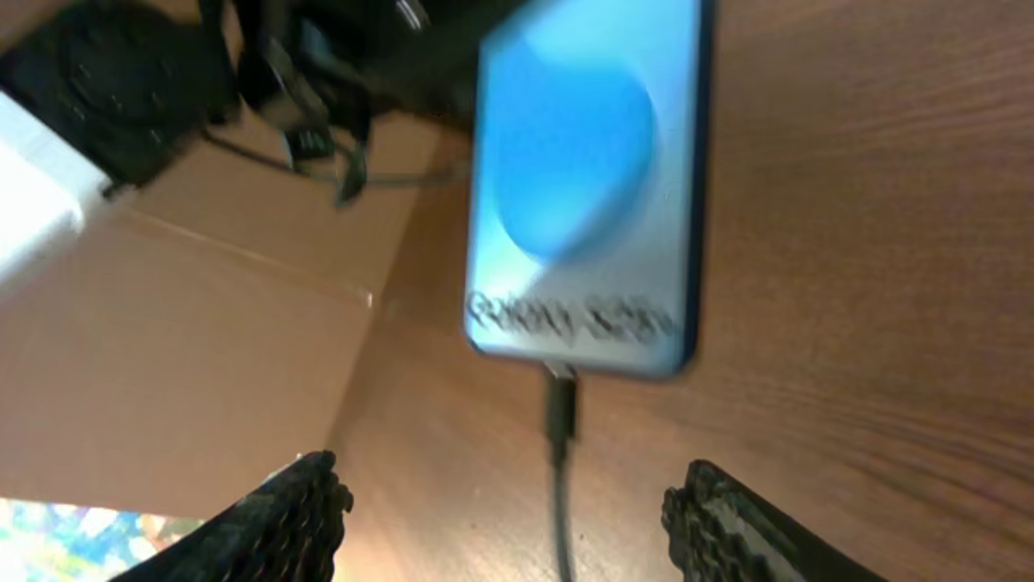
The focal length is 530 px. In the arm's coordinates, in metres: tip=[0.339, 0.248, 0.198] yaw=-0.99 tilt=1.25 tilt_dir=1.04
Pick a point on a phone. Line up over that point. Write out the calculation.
Phone: at (593, 78)
Spot straight below the gripper: (951, 568)
Gap right in the picture ~ 0.028 m, after correcting for the viewing angle (in raw pixels, the point is left of the landing spot)
Gap up in the picture ~ 0.092 m
Picture right, in the arm's axes = (cos(yaw), sin(yaw)) = (cos(-0.99), sin(-0.99)) = (0.549, -0.836)
Picture up, in the arm's axes = (-sin(yaw), cos(yaw)) = (0.836, 0.549)
Move = gap right * picture right + gap up * picture up = 0.028 * (0.549, -0.836) + 0.092 * (0.836, 0.549) = (0.092, 0.027) m
Target = tip + move = (0.339, 0.248) + (0.092, 0.027) = (0.431, 0.275) m
Length of the move = sqrt(0.092**2 + 0.027**2) = 0.096 m
Lined up to begin with (within 0.02 m)? 0.096 >= 0.02, so no
